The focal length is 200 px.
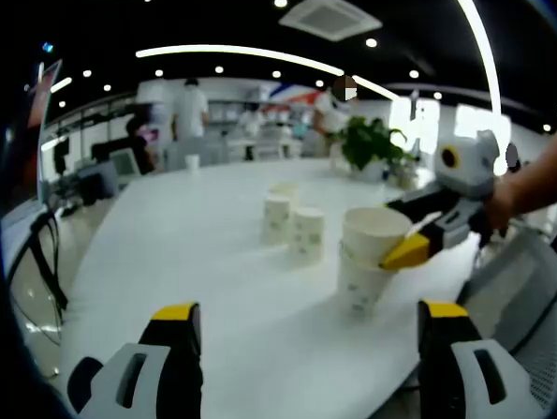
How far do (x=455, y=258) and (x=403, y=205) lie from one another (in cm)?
26.4

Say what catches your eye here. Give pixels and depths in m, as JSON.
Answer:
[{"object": "top cup", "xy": [374, 235], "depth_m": 0.156}, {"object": "white worktop", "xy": [199, 261], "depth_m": 0.314}]

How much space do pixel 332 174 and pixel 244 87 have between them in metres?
5.05

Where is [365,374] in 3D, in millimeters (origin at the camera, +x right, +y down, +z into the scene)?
(81, 164, 133)

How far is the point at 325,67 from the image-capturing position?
11.932ft

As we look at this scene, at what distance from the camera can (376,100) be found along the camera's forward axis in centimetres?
509.5

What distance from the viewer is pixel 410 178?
768mm

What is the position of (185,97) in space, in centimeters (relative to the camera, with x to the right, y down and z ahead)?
(-116.7, -135.2, 197.4)

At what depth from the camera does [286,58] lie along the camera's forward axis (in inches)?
130.64

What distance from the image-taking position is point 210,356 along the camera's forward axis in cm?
15.9

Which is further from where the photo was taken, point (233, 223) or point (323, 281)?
point (233, 223)

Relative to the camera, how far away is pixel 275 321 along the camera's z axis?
210 mm

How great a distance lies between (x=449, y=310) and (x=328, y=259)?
0.870 feet

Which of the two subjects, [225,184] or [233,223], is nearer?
[233,223]

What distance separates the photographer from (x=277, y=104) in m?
5.21

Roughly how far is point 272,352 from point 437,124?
6.08 m

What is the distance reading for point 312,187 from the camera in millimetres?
731

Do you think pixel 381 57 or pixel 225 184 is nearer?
pixel 225 184
